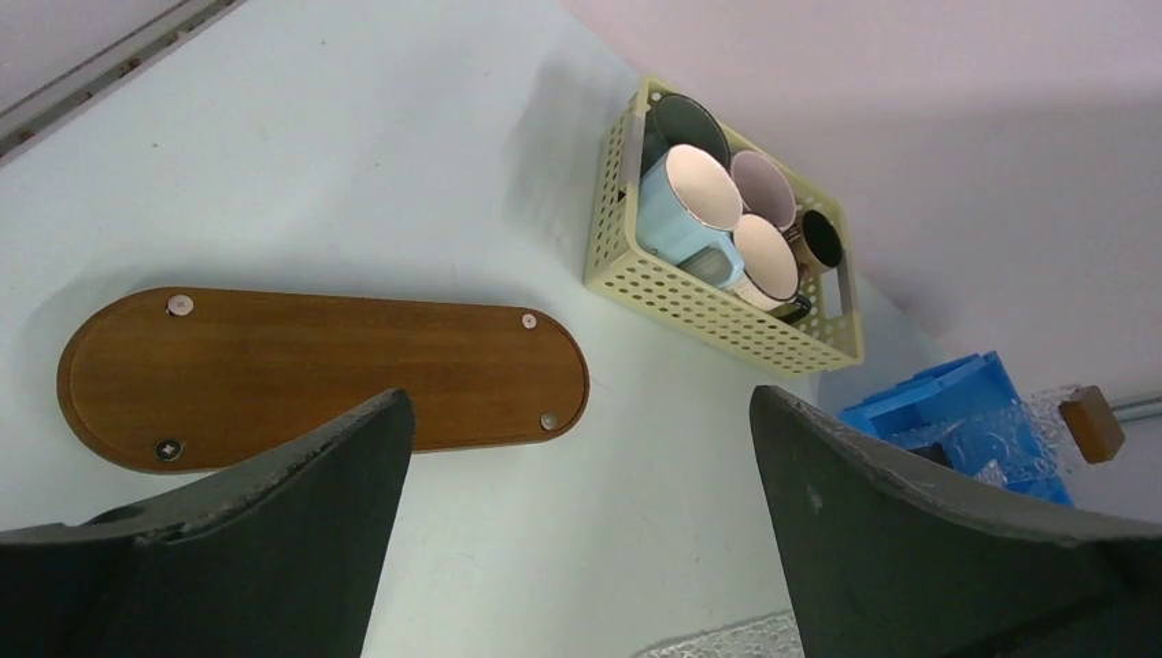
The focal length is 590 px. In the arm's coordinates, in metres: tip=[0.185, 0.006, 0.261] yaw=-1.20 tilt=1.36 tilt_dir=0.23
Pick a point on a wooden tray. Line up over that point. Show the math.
Wooden tray: pixel (203, 373)
Where the gripper would land: (348, 525)
Error right in the picture ≈ -0.092 m
Error up in the picture ≈ 0.068 m
Picture right, in the arm's axes = (cos(yaw), sin(yaw)) = (cos(-1.20), sin(-1.20)) = (0.362, -0.932)
Picture up, in the arm's axes = (-sin(yaw), cos(yaw)) = (0.932, 0.362)
Move = error right × picture right + error up × picture up = -0.092 × (0.362, -0.932) + 0.068 × (0.932, 0.362) = (0.030, 0.110) m
Target = tip + move = (0.185, 0.006) + (0.030, 0.110) = (0.215, 0.116) m
Distance to move = √(0.030² + 0.110²) = 0.114 m
Lined up to begin with (within 0.02 m)? 0.114 ≥ 0.02, so no
